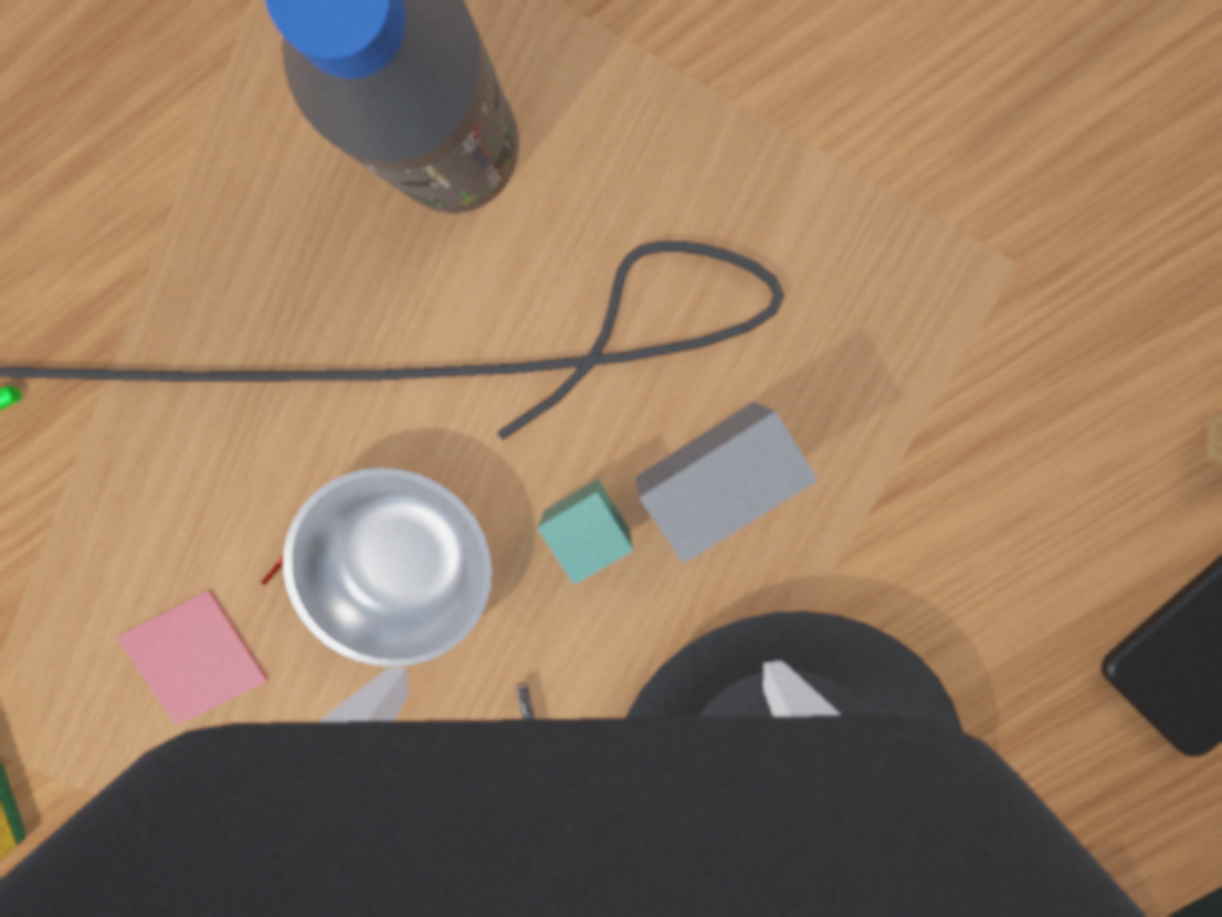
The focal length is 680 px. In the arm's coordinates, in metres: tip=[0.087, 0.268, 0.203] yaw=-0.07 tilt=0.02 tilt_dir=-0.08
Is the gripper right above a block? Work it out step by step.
Block: at (585, 532)
Going straight down, the gripper lands at: (595, 521)
Offset right in the image: about -0.005 m
Offset up in the image: about -0.005 m
Image right, in the arm's axes = (cos(yaw), sin(yaw)) = (cos(-0.07), sin(-0.07)) = (0.998, -0.070)
Image up, in the arm's axes = (-sin(yaw), cos(yaw)) = (0.070, 0.998)
Move = offset right * image right + offset up * image up = -0.005 * (0.998, -0.070) + (-0.005) * (0.070, 0.998) = (-0.005, -0.005) m
Target = tip + move = (0.087, 0.268) + (-0.005, -0.005) = (0.082, 0.263) m
Distance to move = sqrt((-0.005)^2 + (-0.005)^2) = 0.007 m
Lined up (within 0.02 m)? 0.007 < 0.02, so yes
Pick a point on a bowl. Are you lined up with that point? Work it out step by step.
Bowl: at (386, 566)
Going straight down, the gripper lands at: (595, 521)
Offset right in the image: about -0.099 m
Offset up in the image: about -0.027 m
Image right, in the arm's axes = (cos(yaw), sin(yaw)) = (cos(-0.07), sin(-0.07)) = (0.998, -0.070)
Image up, in the arm's axes = (-sin(yaw), cos(yaw)) = (0.070, 0.998)
Move = offset right * image right + offset up * image up = -0.099 * (0.998, -0.070) + (-0.027) * (0.070, 0.998) = (-0.101, -0.020) m
Target = tip + move = (0.087, 0.268) + (-0.101, -0.020) = (-0.014, 0.248) m
Distance to move = sqrt((-0.101)^2 + (-0.020)^2) = 0.103 m
Lined up (within 0.02 m)? 0.103 >= 0.02, so no
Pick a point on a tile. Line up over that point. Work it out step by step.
Tile: at (191, 658)
Going straight down, the gripper lands at: (595, 521)
Offset right in the image: about -0.199 m
Offset up in the image: about -0.071 m
Image right, in the arm's axes = (cos(yaw), sin(yaw)) = (cos(-0.07), sin(-0.07)) = (0.998, -0.070)
Image up, in the arm's axes = (-sin(yaw), cos(yaw)) = (0.070, 0.998)
Move = offset right * image right + offset up * image up = -0.199 * (0.998, -0.070) + (-0.071) * (0.070, 0.998) = (-0.204, -0.057) m
Target = tip + move = (0.087, 0.268) + (-0.204, -0.057) = (-0.117, 0.211) m
Distance to move = sqrt((-0.204)^2 + (-0.057)^2) = 0.212 m
Lined up already (within 0.02 m)? 0.212 >= 0.02, so no
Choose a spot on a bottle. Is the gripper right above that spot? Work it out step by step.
Bottle: at (403, 94)
Going straight down, the gripper lands at: (595, 521)
Offset right in the image: about -0.047 m
Offset up in the image: about 0.144 m
Image right, in the arm's axes = (cos(yaw), sin(yaw)) = (cos(-0.07), sin(-0.07)) = (0.998, -0.070)
Image up, in the arm's axes = (-sin(yaw), cos(yaw)) = (0.070, 0.998)
Move = offset right * image right + offset up * image up = -0.047 * (0.998, -0.070) + 0.144 * (0.070, 0.998) = (-0.037, 0.147) m
Target = tip + move = (0.087, 0.268) + (-0.037, 0.147) = (0.050, 0.415) m
Distance to move = sqrt((-0.037)^2 + 0.147^2) = 0.152 m
Lined up (within 0.02 m)? 0.152 >= 0.02, so no
